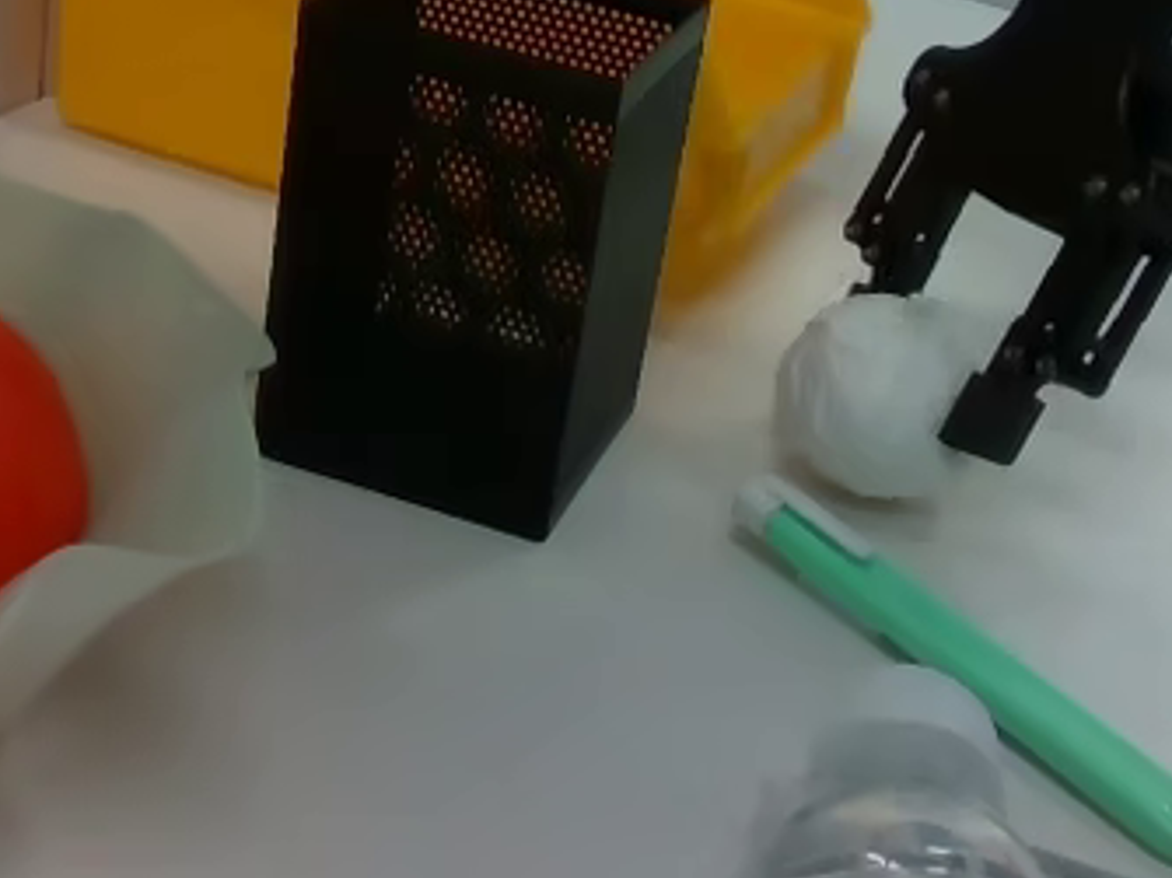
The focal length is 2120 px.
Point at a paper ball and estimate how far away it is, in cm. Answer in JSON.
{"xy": [876, 383], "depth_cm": 49.3}
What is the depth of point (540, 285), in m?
0.449
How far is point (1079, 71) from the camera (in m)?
0.478
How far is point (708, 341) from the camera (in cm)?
58.0
